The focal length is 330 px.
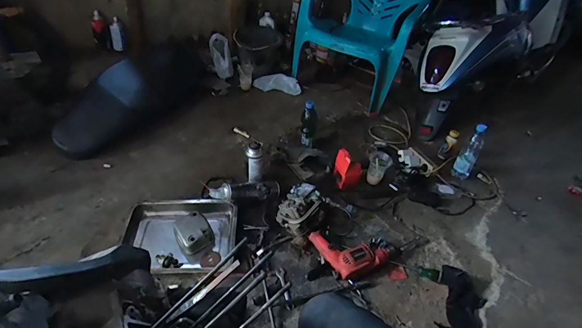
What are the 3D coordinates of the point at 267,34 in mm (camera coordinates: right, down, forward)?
(-141, -778, 2012)

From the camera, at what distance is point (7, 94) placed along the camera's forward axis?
1.210 m

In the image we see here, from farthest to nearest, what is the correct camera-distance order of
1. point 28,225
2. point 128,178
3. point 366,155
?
point 366,155, point 128,178, point 28,225

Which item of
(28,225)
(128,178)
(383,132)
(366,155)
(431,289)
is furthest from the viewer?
(383,132)

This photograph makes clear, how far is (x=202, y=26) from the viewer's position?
1903mm

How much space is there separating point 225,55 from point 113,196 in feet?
3.193

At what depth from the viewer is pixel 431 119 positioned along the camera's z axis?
1.578 m

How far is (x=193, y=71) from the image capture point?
1806mm

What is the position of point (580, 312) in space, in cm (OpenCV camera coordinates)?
(77.9, 40.0, 90.1)

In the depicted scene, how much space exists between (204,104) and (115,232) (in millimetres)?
806

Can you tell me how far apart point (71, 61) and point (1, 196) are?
0.656 metres

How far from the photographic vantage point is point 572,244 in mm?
1061

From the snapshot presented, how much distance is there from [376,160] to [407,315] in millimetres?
535

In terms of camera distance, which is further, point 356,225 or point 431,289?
point 356,225

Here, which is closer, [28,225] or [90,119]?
[28,225]

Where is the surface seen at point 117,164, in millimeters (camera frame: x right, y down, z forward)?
(-696, 3, 1344)

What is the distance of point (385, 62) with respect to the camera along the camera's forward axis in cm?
152.2

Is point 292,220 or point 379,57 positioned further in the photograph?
point 379,57

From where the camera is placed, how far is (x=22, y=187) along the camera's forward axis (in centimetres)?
117.1

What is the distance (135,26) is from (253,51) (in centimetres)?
59.3

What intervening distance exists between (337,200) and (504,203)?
0.637m

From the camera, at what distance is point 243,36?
205.0cm

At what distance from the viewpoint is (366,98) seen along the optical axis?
2.065 metres
